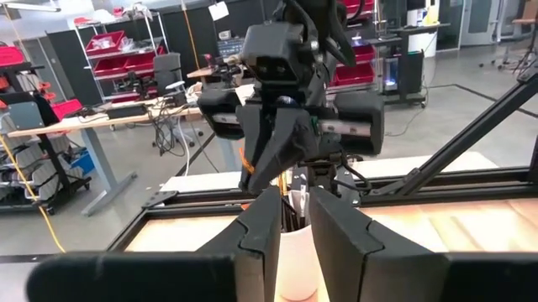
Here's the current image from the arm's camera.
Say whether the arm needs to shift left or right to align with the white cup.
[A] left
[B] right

[B] right

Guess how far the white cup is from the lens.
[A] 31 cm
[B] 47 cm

[A] 31 cm

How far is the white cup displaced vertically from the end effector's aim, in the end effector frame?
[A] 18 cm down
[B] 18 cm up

[A] 18 cm down

